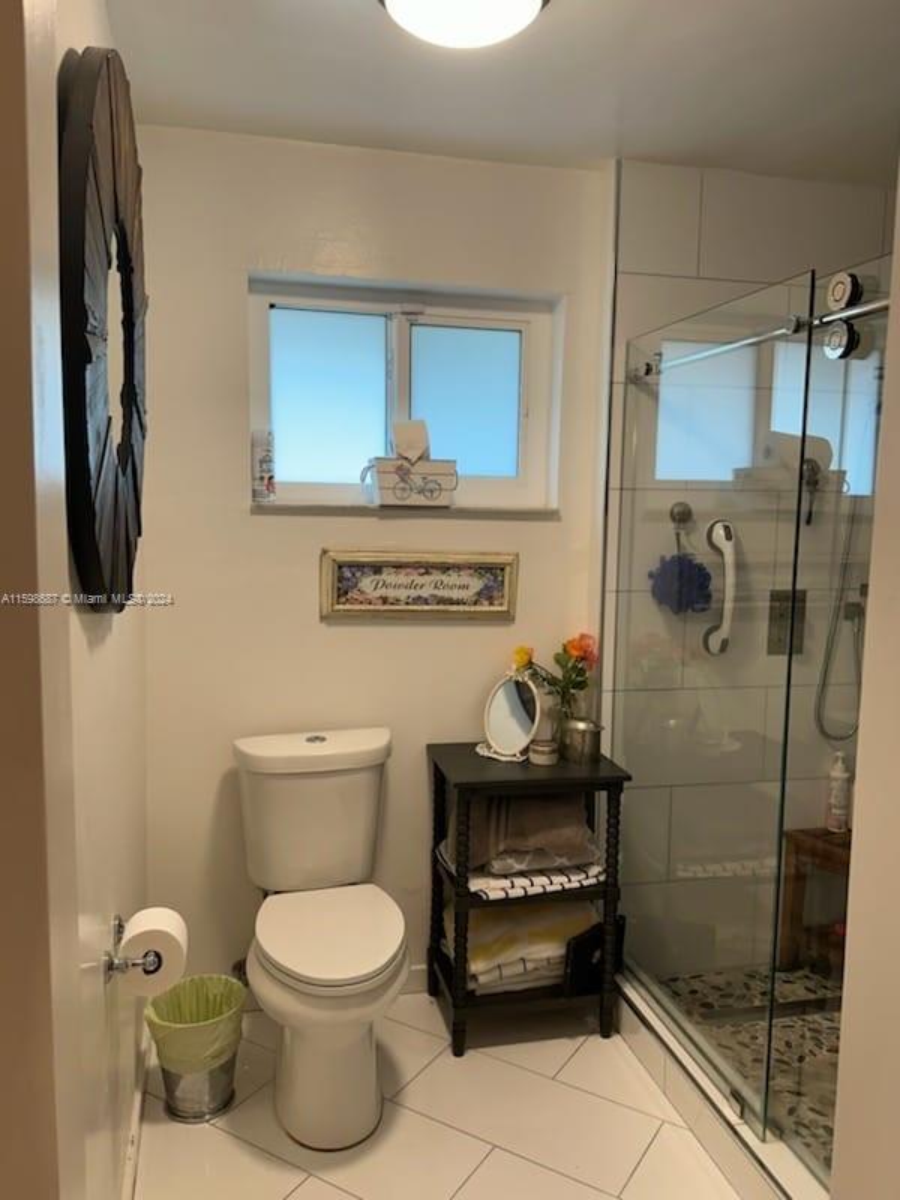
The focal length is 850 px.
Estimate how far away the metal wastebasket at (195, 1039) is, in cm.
190.6
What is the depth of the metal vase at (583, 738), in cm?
231.8
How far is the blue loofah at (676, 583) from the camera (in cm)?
230.5
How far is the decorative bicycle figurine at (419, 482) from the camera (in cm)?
231.8
